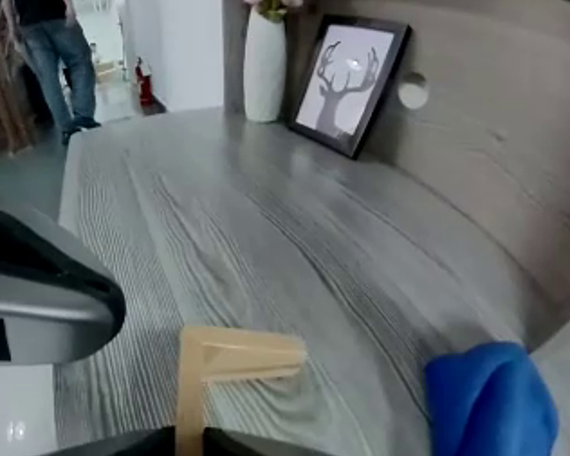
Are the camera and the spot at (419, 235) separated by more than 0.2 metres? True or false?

true

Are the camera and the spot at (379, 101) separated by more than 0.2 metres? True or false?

true

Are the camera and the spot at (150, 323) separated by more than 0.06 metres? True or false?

true

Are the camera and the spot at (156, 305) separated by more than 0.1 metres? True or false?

true

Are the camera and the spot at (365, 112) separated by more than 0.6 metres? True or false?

false

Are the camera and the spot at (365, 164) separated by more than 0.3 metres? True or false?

true

